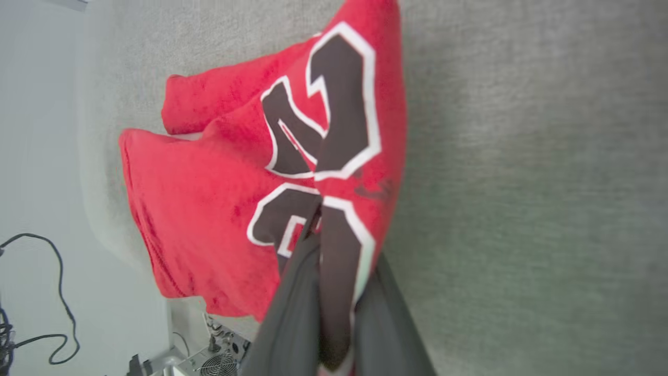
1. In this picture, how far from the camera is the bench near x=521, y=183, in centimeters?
It's about 10cm away.
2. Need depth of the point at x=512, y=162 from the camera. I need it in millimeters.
It's roughly 97mm from the lens.
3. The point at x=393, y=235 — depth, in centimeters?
Its depth is about 13cm.
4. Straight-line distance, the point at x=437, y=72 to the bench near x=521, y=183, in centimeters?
About 6cm apart.
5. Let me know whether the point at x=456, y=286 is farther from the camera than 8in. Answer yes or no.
No
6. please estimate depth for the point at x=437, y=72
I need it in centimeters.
The camera is 11cm from the point at x=437, y=72.
